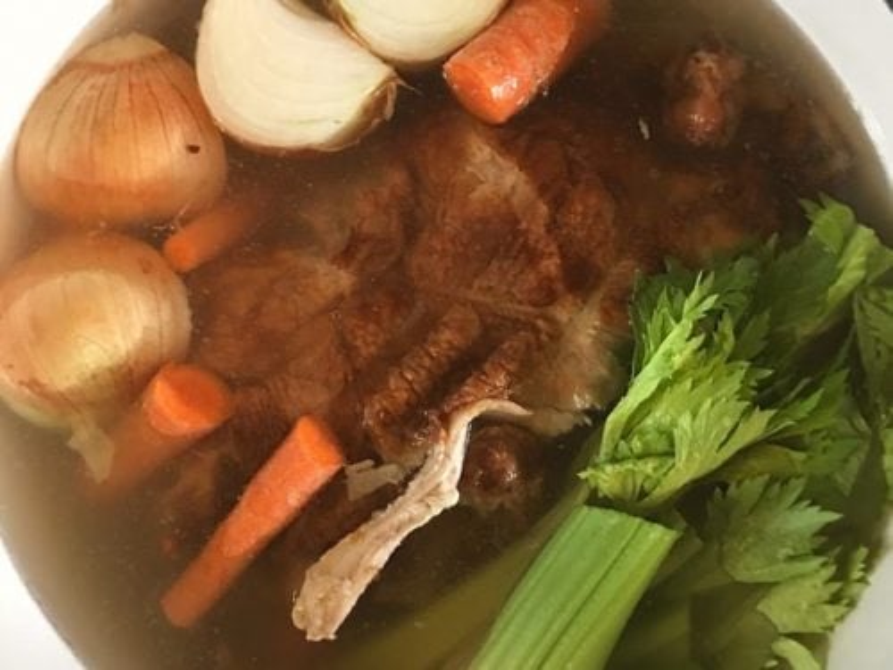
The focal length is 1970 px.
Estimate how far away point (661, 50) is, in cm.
73.1
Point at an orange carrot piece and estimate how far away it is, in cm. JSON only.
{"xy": [256, 519], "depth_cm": 69.3}
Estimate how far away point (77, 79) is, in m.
0.721
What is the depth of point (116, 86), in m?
0.712
